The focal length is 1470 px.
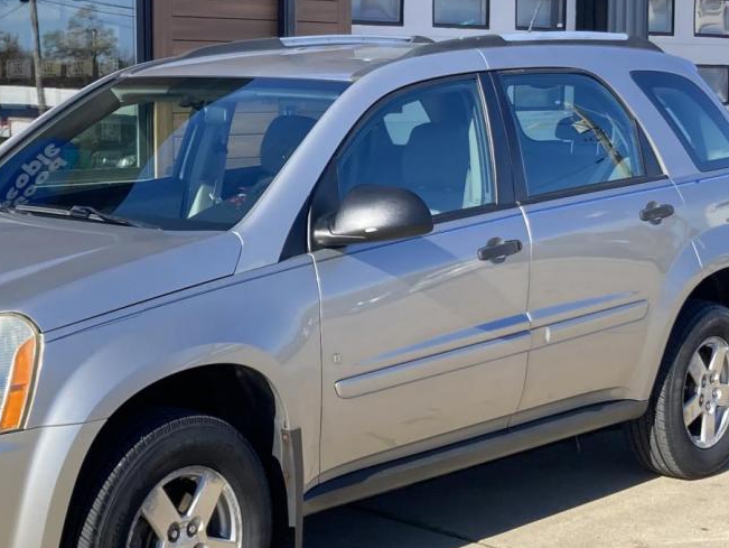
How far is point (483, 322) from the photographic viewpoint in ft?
16.6

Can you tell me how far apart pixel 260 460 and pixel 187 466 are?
341 mm

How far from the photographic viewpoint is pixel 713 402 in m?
6.42

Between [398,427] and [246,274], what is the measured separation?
86 centimetres

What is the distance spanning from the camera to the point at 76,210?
485 centimetres

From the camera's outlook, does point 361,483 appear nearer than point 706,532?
Yes

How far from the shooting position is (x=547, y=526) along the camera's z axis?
18.7 ft

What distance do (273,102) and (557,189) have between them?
3.82 ft

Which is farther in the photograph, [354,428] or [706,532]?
[706,532]

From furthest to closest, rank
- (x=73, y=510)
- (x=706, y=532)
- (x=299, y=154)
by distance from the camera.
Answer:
(x=706, y=532), (x=299, y=154), (x=73, y=510)

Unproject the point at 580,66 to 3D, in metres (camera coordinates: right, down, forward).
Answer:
(0.85, -0.82, 5.90)

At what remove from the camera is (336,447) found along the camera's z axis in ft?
15.2

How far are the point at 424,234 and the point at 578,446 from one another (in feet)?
7.18

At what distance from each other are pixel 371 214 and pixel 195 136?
899 mm

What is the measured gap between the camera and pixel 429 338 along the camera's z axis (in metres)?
4.86

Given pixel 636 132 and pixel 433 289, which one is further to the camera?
pixel 636 132

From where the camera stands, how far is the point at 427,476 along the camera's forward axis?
5.00 meters

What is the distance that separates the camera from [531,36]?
5.82 meters

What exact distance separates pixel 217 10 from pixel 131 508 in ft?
19.3

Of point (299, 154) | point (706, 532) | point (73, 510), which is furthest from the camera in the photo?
point (706, 532)

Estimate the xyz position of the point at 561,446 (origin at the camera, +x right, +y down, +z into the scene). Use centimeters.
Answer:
(91, 80, 696)

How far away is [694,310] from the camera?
247 inches

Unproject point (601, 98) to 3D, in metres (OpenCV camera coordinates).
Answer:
(0.95, -0.71, 6.00)
